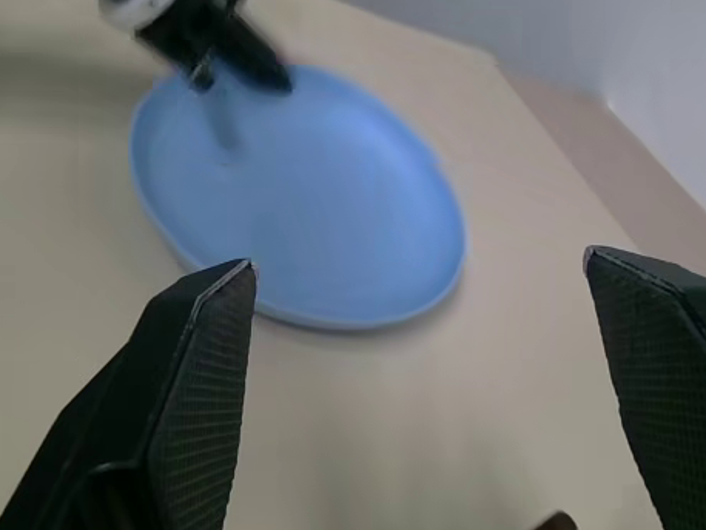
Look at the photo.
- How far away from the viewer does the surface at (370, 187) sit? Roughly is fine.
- Approximately 388 millimetres.
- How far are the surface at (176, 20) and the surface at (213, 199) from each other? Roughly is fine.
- Around 91 millimetres.
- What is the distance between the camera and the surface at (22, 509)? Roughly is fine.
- I'd estimate 58 millimetres.
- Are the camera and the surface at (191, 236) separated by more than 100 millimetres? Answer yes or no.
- yes
